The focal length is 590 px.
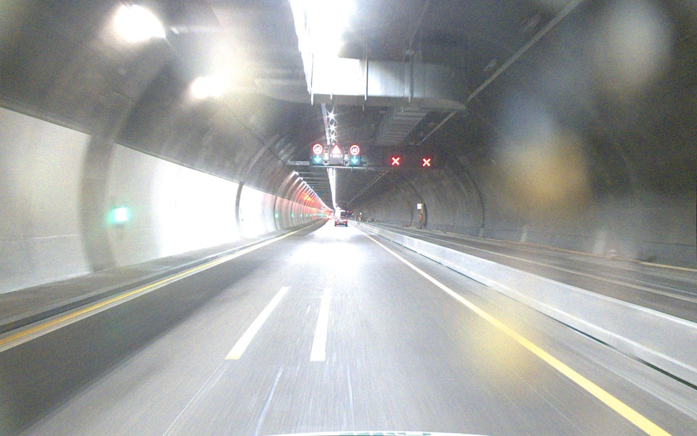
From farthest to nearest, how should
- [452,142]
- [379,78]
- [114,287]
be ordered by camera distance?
[452,142] → [379,78] → [114,287]

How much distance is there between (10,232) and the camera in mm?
10340

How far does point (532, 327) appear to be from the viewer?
8.22 meters

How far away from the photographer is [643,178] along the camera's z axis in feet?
68.3

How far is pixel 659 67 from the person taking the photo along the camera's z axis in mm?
16389

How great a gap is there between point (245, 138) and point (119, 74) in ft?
49.1

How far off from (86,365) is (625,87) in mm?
17613

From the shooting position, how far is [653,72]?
54.9 feet

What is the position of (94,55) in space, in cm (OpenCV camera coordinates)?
(-515, -299, 1161)

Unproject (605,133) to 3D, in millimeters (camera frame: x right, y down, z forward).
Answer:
(9346, -2859, 21781)

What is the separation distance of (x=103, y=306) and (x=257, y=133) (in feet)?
66.7

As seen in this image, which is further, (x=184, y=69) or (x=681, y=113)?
(x=681, y=113)

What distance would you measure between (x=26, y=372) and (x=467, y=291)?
8.47m

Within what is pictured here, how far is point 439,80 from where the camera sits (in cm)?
1974

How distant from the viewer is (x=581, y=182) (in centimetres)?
2596

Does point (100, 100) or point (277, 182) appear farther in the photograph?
point (277, 182)

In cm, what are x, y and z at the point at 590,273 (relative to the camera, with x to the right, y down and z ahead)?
(665, 158, 1649)

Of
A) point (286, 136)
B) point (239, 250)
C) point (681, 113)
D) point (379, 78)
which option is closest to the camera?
point (681, 113)

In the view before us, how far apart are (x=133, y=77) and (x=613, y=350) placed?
38.2 feet

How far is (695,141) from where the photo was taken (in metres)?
17.2

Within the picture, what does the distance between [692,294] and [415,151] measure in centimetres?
3405

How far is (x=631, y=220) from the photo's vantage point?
2208 centimetres

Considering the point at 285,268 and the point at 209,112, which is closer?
the point at 285,268
